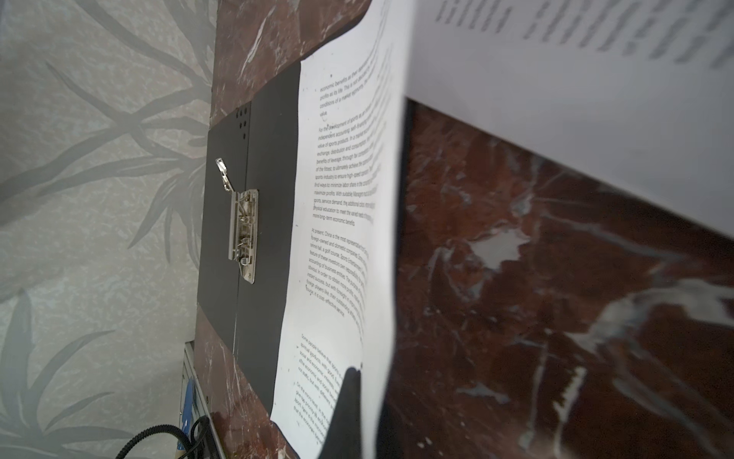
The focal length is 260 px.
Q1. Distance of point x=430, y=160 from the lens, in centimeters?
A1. roughly 13.0 centimeters

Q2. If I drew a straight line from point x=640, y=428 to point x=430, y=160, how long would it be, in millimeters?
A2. roughly 113 millimeters

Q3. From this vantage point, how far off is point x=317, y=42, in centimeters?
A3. roughly 21.4 centimeters

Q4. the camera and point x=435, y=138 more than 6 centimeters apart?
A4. yes

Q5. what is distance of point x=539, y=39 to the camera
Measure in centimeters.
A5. roughly 9.6 centimeters

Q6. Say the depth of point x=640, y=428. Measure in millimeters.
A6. roughly 75 millimeters

